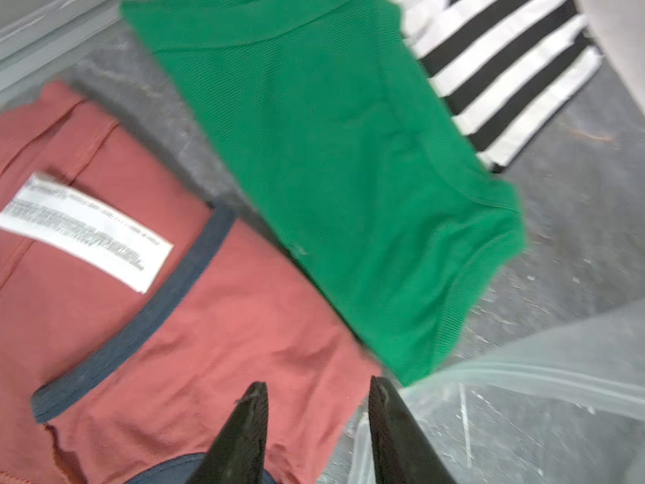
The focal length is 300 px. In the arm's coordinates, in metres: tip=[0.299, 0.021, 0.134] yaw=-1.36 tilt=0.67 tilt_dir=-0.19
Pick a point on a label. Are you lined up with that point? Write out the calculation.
Label: at (50, 213)
Where the gripper would land if lowered straight down: (268, 340)
Gap right in the picture ≈ -0.127 m
Gap up in the picture ≈ 0.073 m
Picture right, in the arm's axes = (cos(yaw), sin(yaw)) = (cos(-1.36), sin(-1.36)) = (0.209, -0.978)
Picture up, in the arm's axes = (-sin(yaw), cos(yaw)) = (0.978, 0.209)
Move = gap right × picture right + gap up × picture up = -0.127 × (0.209, -0.978) + 0.073 × (0.978, 0.209) = (0.045, 0.139) m
Target = tip + move = (0.299, 0.021) + (0.045, 0.139) = (0.344, 0.160) m
Length of the move = √(0.045² + 0.139²) = 0.146 m
Lined up (within 0.02 m)? 0.146 ≥ 0.02, so no
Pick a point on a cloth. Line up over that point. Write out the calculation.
Cloth: at (291, 64)
Where the gripper would land if lowered straight down: (268, 340)
Gap right in the picture ≈ 0.013 m
Gap up in the picture ≈ 0.188 m
Picture right, in the arm's axes = (cos(yaw), sin(yaw)) = (cos(-1.36), sin(-1.36)) = (0.209, -0.978)
Picture up, in the arm's axes = (-sin(yaw), cos(yaw)) = (0.978, 0.209)
Move = gap right × picture right + gap up × picture up = 0.013 × (0.209, -0.978) + 0.188 × (0.978, 0.209) = (0.187, 0.027) m
Target = tip + move = (0.299, 0.021) + (0.187, 0.027) = (0.486, 0.048) m
Length of the move = √(0.187² + 0.027²) = 0.189 m
Lined up already (within 0.02 m)? 0.189 ≥ 0.02, so no
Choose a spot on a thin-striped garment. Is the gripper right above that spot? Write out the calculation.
Thin-striped garment: at (493, 27)
Where the gripper would land if lowered straight down: (268, 340)
Gap right in the picture ≈ 0.215 m
Gap up in the picture ≈ 0.268 m
Picture right, in the arm's axes = (cos(yaw), sin(yaw)) = (cos(-1.36), sin(-1.36)) = (0.209, -0.978)
Picture up, in the arm's axes = (-sin(yaw), cos(yaw)) = (0.978, 0.209)
Move = gap right × picture right + gap up × picture up = 0.215 × (0.209, -0.978) + 0.268 × (0.978, 0.209) = (0.307, -0.154) m
Target = tip + move = (0.299, 0.021) + (0.307, -0.154) = (0.606, -0.133) m
Length of the move = √(0.307² + (-0.154)²) = 0.343 m
Lined up (within 0.02 m)? 0.343 ≥ 0.02, so no
